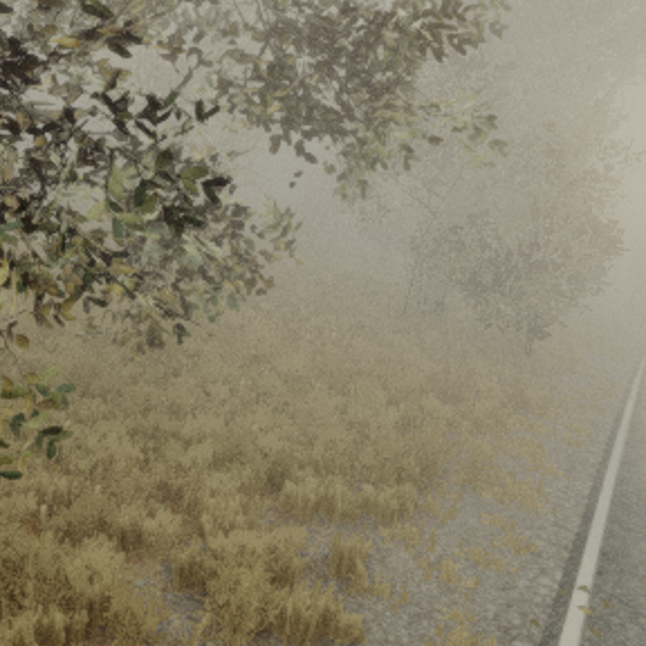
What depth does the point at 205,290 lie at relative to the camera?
10.8 meters

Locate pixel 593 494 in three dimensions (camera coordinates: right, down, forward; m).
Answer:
(4.35, 2.67, 11.48)

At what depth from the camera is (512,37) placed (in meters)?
24.2

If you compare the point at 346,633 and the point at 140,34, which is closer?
the point at 140,34

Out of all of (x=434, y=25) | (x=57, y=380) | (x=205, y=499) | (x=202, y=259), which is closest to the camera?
(x=434, y=25)

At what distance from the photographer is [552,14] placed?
21482 millimetres

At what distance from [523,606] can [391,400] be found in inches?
263

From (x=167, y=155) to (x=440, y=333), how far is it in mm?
18673

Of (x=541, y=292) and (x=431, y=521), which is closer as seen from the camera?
(x=431, y=521)

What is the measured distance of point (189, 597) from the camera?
7015mm

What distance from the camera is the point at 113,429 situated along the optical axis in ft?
28.6

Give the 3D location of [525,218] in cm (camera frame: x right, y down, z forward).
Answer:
(634, -323, 2137)

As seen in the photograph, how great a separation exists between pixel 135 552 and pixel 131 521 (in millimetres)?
285

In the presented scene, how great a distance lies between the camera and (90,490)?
8.19 metres

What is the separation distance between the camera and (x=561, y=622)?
745cm

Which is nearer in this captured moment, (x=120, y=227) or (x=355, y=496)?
(x=120, y=227)

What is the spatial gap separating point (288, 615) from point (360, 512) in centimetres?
265

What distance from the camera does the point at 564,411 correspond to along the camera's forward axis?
1713 cm

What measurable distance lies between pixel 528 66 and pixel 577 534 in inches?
849

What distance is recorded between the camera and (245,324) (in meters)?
16.7

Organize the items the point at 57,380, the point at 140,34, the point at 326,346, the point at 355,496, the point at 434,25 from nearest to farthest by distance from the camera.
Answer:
the point at 140,34 → the point at 434,25 → the point at 355,496 → the point at 57,380 → the point at 326,346

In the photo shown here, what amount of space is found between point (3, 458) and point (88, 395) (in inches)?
230
